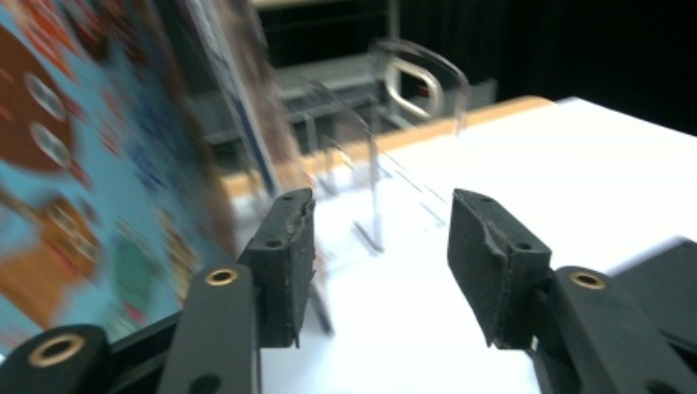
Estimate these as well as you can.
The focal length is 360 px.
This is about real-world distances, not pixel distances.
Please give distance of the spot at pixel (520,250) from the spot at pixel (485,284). They're about 1.5 centimetres apart.
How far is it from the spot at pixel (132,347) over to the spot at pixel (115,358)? Approximately 0.3 centimetres.
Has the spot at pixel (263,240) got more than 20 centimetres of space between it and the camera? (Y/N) N
